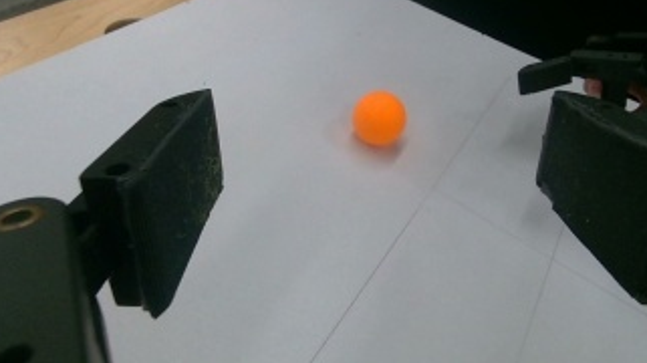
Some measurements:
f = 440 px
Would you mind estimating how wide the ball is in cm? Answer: 3.8
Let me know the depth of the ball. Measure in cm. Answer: 31.1
